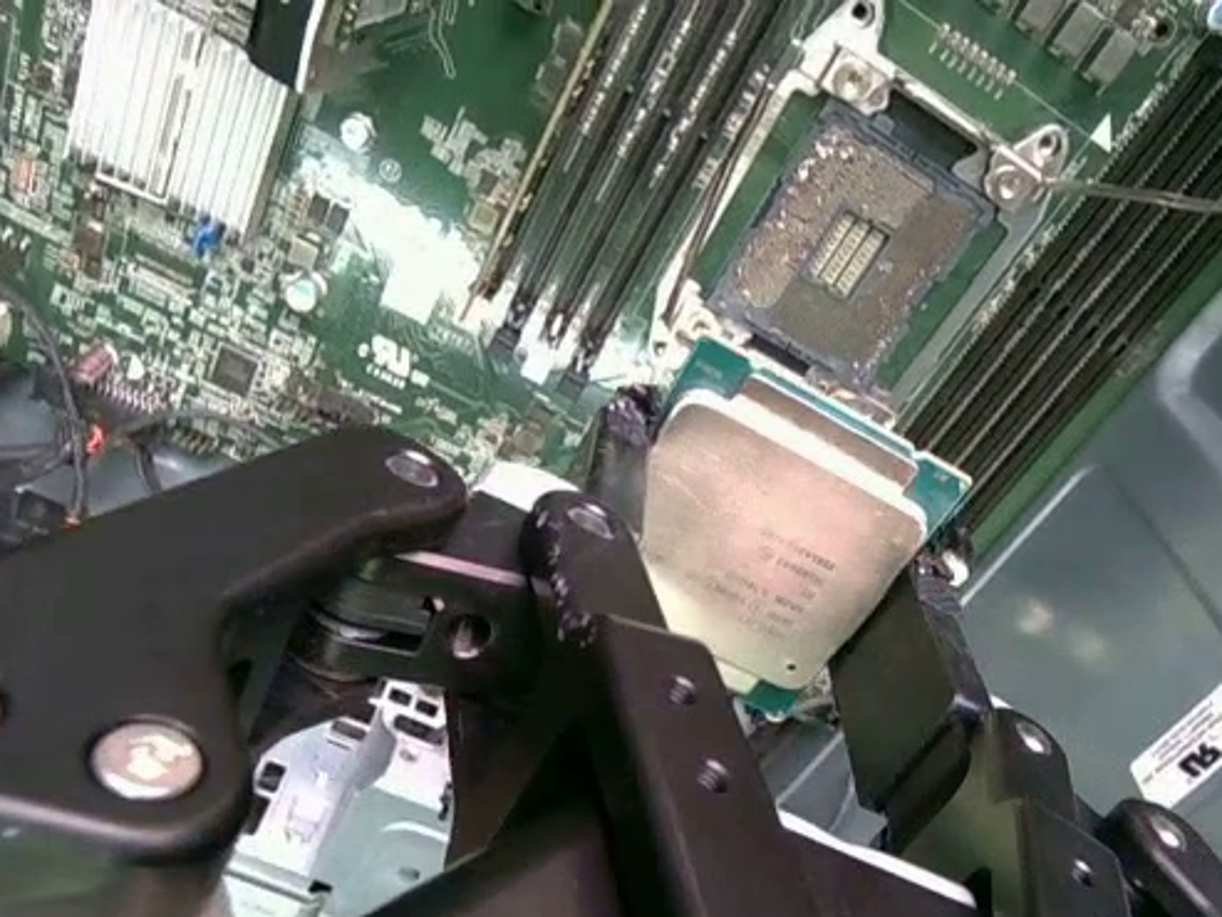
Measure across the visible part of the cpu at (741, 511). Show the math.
Physical size ≈ 4.2 cm
Edges: (645, 458), (887, 593)
Size in pixels = √((887 − 645)² + (593 − 458)²) = 277 px
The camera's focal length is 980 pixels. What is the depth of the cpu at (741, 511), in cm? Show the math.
Depth = focal length × physical size / size in pixels = 980 × 4.2 / 277 = 14.9 cm
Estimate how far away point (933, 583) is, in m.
0.149
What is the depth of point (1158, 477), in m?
0.253
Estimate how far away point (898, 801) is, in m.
0.131
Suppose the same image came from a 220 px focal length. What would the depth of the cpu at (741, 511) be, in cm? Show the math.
Depth = focal length × physical size / size in pixels = 220 × 4.2 / 277 = 3.3 cm
